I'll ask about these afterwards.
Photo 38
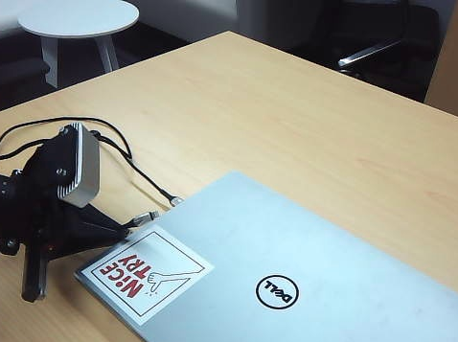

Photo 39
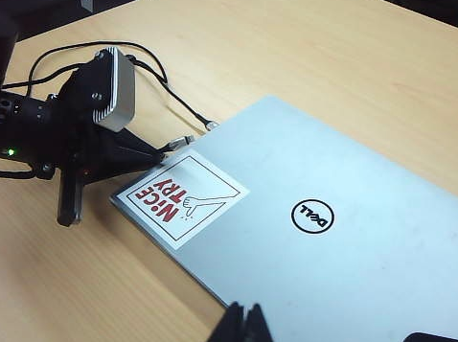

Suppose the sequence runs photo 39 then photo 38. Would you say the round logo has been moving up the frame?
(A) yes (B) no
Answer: (B)
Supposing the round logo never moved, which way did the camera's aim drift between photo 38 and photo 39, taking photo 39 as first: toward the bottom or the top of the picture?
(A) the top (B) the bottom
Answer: (A)
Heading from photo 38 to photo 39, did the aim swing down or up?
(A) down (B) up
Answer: (A)
